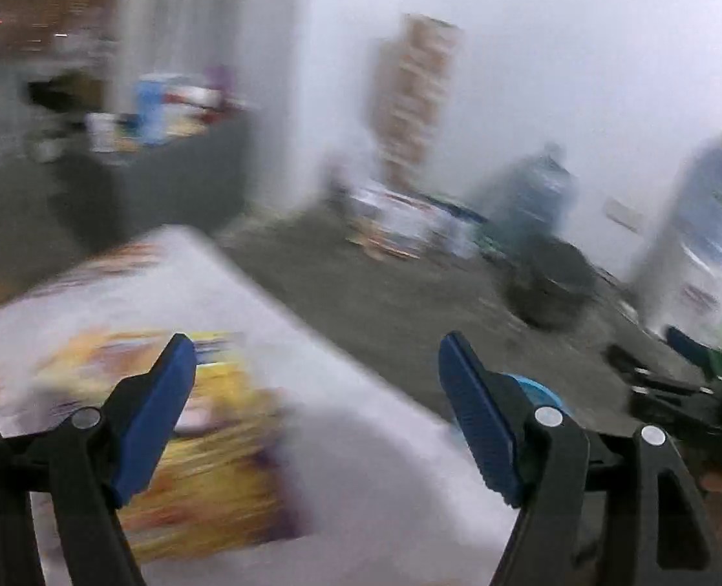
- Who is nearer to the camera, the white patterned table @ 382,448 or the point at 547,243?
= white patterned table @ 382,448
- What distance separates the point at 623,309 from the camera, in inches?
= 53.9
- What's the distance to the yellow snack bag @ 201,448 from the camera position, in inches?
= 9.5
- Identify whichever of the point at 348,48 and the point at 237,411 lies farther from the camera.
= point at 348,48
